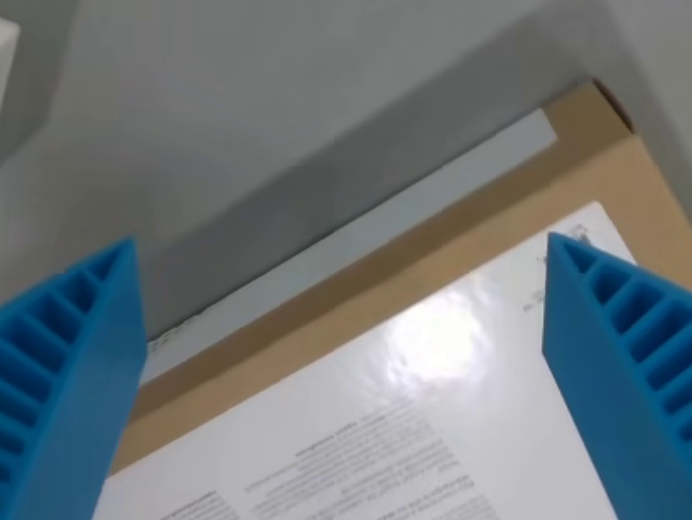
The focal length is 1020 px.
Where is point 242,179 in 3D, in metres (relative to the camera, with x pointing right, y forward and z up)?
(-0.039, 0.381, 0.030)

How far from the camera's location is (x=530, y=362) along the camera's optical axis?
1.131ft

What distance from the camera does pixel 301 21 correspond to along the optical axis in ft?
1.17

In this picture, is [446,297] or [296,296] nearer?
[446,297]

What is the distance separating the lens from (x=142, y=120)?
0.37 metres

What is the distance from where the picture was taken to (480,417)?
1.164 feet

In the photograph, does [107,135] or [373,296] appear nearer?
[373,296]

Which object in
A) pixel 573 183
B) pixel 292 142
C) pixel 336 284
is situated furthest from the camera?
pixel 292 142

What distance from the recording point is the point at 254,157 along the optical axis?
37.7 cm

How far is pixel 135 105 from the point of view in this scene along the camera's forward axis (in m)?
0.37

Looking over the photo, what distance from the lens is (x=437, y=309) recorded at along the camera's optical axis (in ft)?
1.11

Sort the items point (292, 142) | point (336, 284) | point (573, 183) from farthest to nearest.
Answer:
point (292, 142), point (336, 284), point (573, 183)

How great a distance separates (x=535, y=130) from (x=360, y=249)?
74 mm

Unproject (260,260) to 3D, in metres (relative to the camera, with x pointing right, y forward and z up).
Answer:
(-0.033, 0.396, 0.000)

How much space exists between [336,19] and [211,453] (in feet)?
0.52

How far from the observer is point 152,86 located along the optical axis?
36.5 centimetres

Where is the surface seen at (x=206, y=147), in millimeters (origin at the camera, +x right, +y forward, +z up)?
(-51, 376, 41)

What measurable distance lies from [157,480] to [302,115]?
14.1cm

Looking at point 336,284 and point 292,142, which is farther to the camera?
point 292,142

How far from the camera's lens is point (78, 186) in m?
0.38

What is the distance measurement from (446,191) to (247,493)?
13.0 cm

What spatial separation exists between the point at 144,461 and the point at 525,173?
0.17 metres

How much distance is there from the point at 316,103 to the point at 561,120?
87 millimetres
